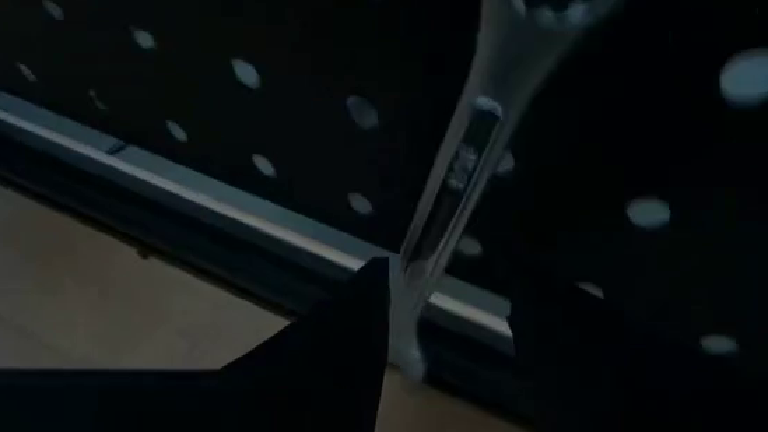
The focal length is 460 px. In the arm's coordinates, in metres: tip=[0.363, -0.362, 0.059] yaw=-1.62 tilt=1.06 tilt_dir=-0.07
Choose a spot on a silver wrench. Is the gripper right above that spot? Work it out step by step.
Silver wrench: at (458, 181)
Where the gripper would land: (431, 350)
Offset right in the image ≈ 0.002 m
Offset up in the image ≈ 0.016 m
Image right, in the arm's axes = (cos(yaw), sin(yaw)) = (cos(-1.62), sin(-1.62)) = (-0.049, -0.999)
Image up, in the arm's axes = (-sin(yaw), cos(yaw)) = (0.999, -0.049)
Move = offset right × image right + offset up × image up = 0.002 × (-0.049, -0.999) + 0.016 × (0.999, -0.049) = (0.016, -0.003) m
Target = tip + move = (0.363, -0.362) + (0.016, -0.003) = (0.379, -0.365) m
Distance to move = √(0.016² + (-0.003)²) = 0.016 m
Lined up (within 0.02 m)? 0.016 < 0.02, so yes
